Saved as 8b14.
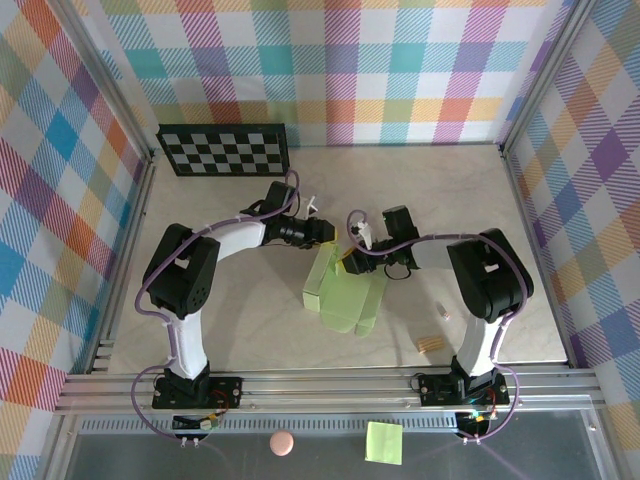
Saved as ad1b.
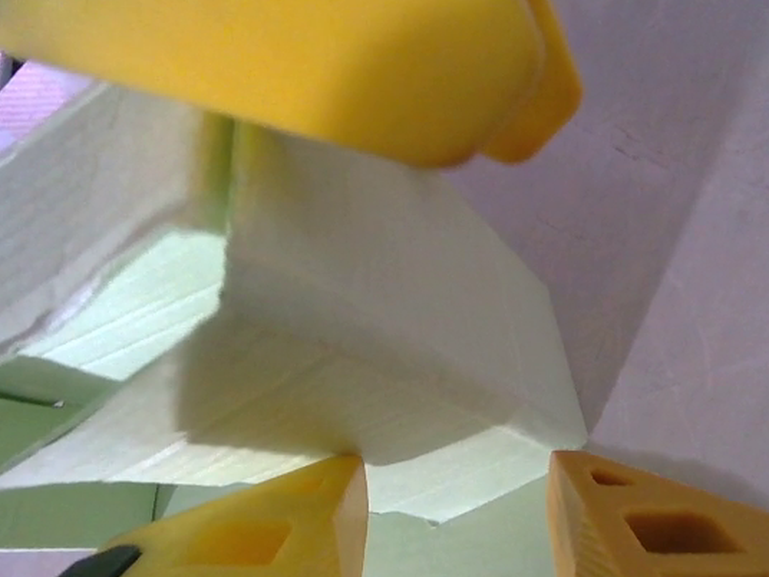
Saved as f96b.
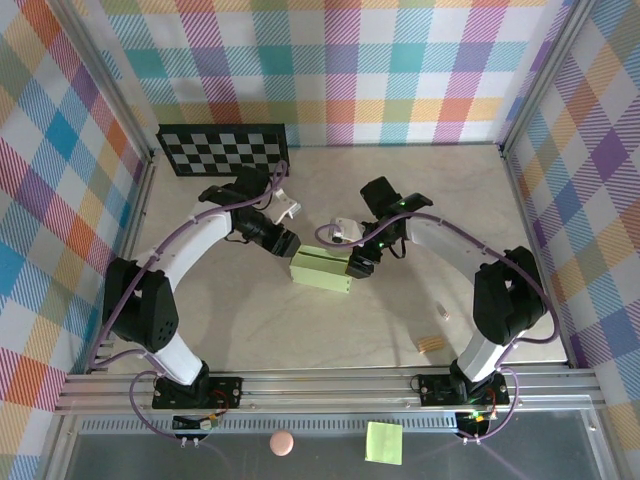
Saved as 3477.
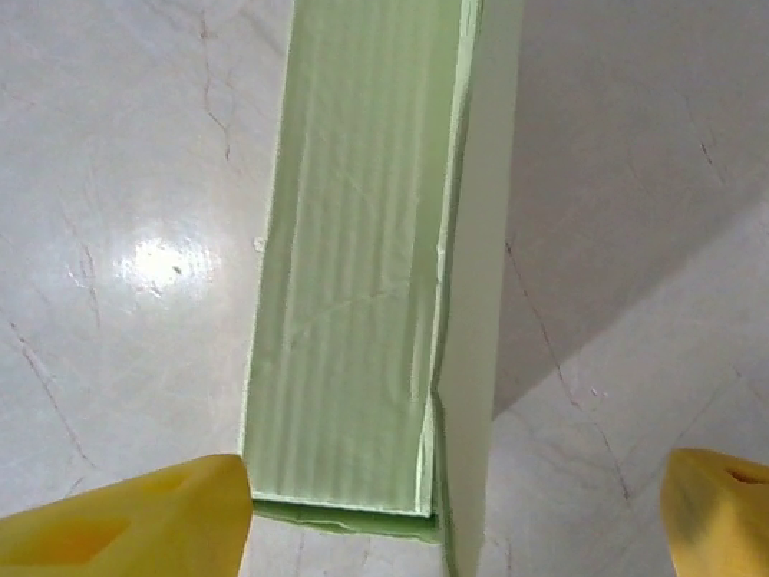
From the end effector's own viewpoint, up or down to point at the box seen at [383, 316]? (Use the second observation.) up
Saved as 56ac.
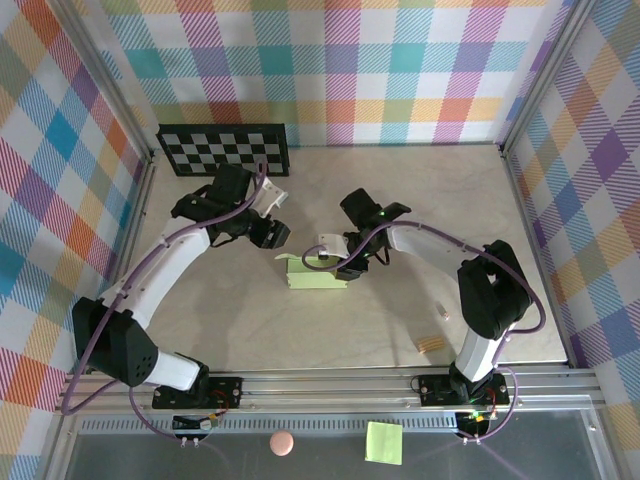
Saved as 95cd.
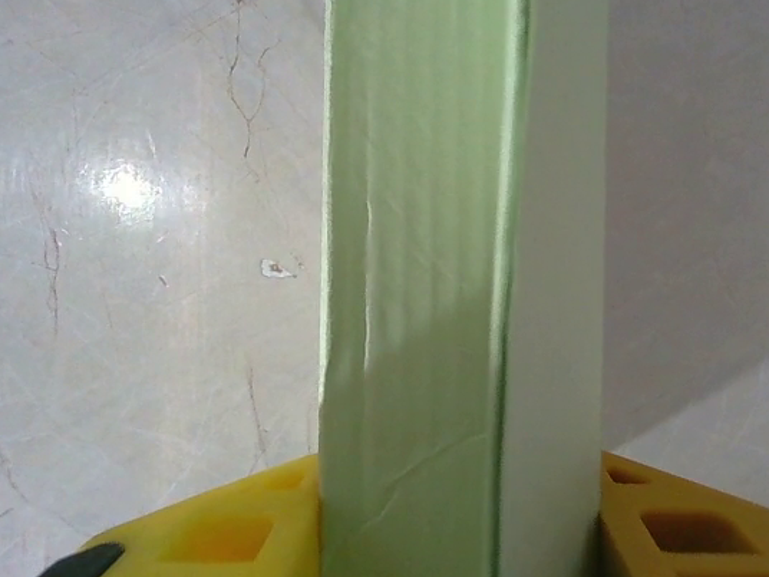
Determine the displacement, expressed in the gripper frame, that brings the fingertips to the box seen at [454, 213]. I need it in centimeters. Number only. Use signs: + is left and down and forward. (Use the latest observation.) (0.1, -4.7, 0.2)
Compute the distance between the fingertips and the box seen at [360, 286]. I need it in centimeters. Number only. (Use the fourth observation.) 4.0
